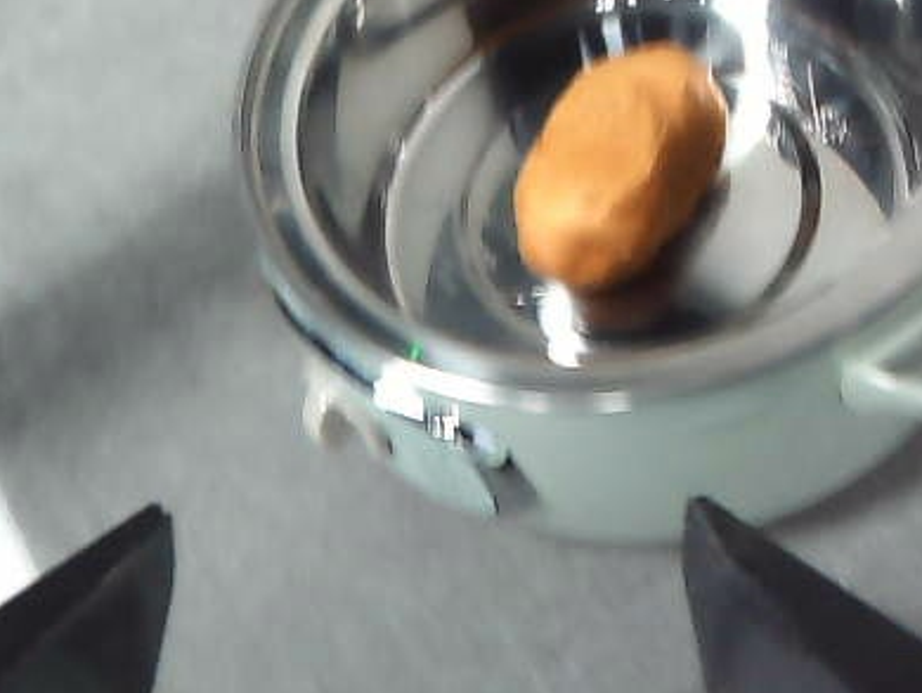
Would you mind estimating how wide the orange-brown potato is, in millimeters? Just the number.
Answer: 59
Find the depth of the orange-brown potato. (in millimeters) Just the number.
Answer: 345
I'd like the real length of the orange-brown potato, please. (in millimeters) Just the number.
Answer: 90
